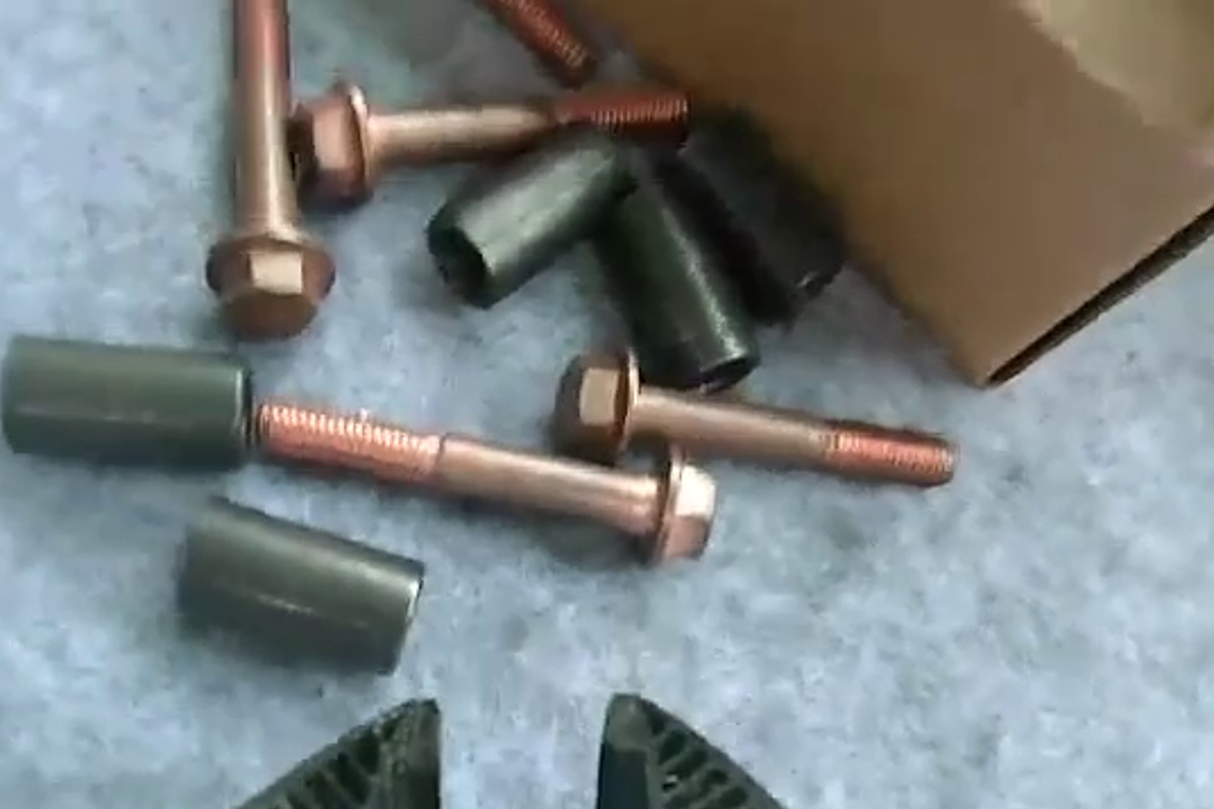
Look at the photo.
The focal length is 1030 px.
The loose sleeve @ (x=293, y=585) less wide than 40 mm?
Yes.
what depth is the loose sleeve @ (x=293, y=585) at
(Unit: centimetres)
About 14.5 cm.
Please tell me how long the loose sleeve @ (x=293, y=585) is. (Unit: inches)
About 1.3 in.
